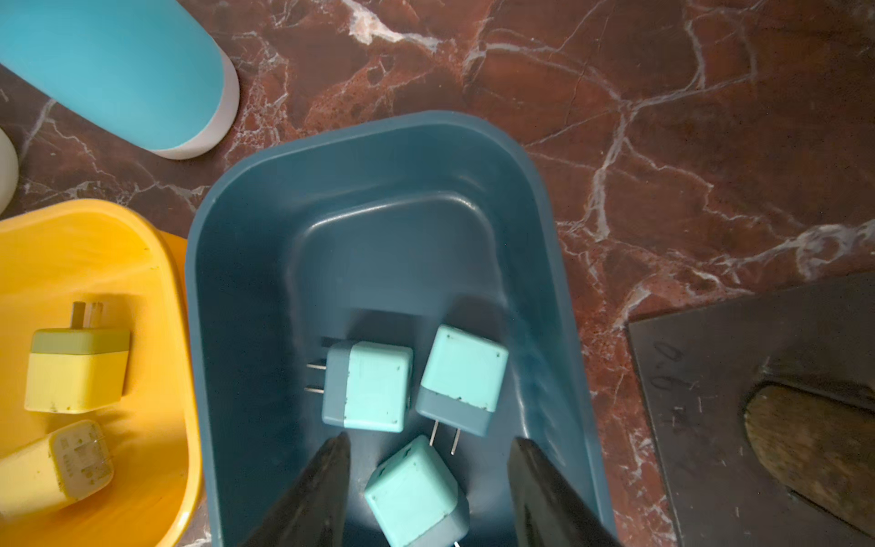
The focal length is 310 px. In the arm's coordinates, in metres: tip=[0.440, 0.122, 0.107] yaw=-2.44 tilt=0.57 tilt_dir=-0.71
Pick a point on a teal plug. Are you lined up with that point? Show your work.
Teal plug: pixel (366, 392)
Where the gripper would land: (441, 391)
Offset right in the image ≈ -0.041 m
Offset up in the image ≈ -0.001 m
Image right, in the arm's axes = (cos(yaw), sin(yaw)) = (cos(-2.44), sin(-2.44)) = (-0.764, -0.645)
Image up, in the arm's axes = (-sin(yaw), cos(yaw)) = (0.645, -0.764)
Move = offset right × image right + offset up × image up = -0.041 × (-0.764, -0.645) + (-0.001) × (0.645, -0.764) = (0.031, 0.027) m
Target = tip + move = (0.440, 0.122) + (0.031, 0.027) = (0.471, 0.149) m
Length of the move = √(0.031² + 0.027²) = 0.041 m
Lined up (within 0.02 m)? 0.041 ≥ 0.02, so no
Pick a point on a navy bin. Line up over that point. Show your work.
Navy bin: pixel (378, 230)
Where the gripper would land: (441, 391)
Offset right in the image ≈ -0.042 m
Offset up in the image ≈ 0.087 m
Image right, in the arm's axes = (cos(yaw), sin(yaw)) = (cos(-2.44), sin(-2.44)) = (-0.764, -0.645)
Image up, in the arm's axes = (-sin(yaw), cos(yaw)) = (0.645, -0.764)
Move = offset right × image right + offset up × image up = -0.042 × (-0.764, -0.645) + 0.087 × (0.645, -0.764) = (0.088, -0.039) m
Target = tip + move = (0.440, 0.122) + (0.088, -0.039) = (0.528, 0.083) m
Length of the move = √(0.088² + (-0.039)²) = 0.096 m
Lined up to begin with (within 0.02 m)? 0.096 ≥ 0.02, so no
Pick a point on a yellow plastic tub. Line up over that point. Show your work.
Yellow plastic tub: pixel (80, 249)
Where the gripper would land: (441, 391)
Offset right in the image ≈ -0.213 m
Offset up in the image ≈ 0.071 m
Image right, in the arm's axes = (cos(yaw), sin(yaw)) = (cos(-2.44), sin(-2.44)) = (-0.764, -0.645)
Image up, in the arm's axes = (-sin(yaw), cos(yaw)) = (0.645, -0.764)
Move = offset right × image right + offset up × image up = -0.213 × (-0.764, -0.645) + 0.071 × (0.645, -0.764) = (0.209, 0.083) m
Target = tip + move = (0.440, 0.122) + (0.209, 0.083) = (0.649, 0.205) m
Length of the move = √(0.209² + 0.083²) = 0.225 m
Lined up to begin with (within 0.02 m)? 0.225 ≥ 0.02, so no
